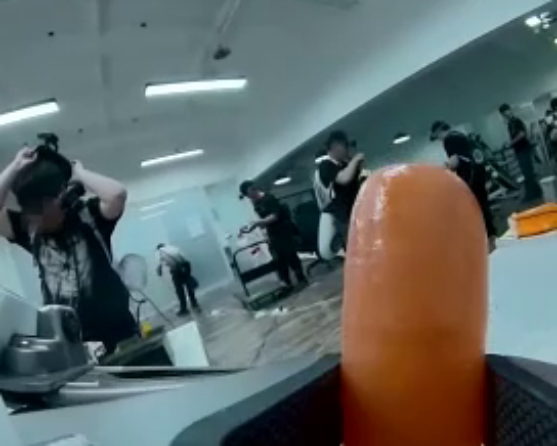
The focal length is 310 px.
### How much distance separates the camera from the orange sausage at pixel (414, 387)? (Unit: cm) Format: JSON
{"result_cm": 7.5}

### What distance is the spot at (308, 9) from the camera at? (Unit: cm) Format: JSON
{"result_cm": 323.3}

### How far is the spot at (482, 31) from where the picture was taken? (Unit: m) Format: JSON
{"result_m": 1.990}

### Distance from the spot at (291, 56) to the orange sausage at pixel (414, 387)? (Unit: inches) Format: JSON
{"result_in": 189.4}

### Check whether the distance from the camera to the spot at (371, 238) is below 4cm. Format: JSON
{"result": false}

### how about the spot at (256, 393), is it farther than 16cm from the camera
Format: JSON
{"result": false}

